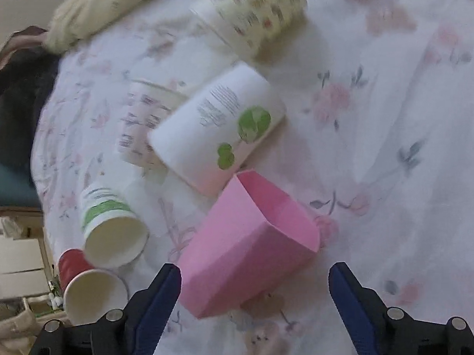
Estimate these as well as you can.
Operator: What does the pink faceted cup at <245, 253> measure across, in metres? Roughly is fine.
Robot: 0.06
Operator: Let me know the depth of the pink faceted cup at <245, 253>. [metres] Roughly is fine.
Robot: 0.12
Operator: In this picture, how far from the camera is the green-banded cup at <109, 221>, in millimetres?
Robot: 189
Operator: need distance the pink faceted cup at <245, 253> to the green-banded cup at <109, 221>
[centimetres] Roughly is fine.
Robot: 15
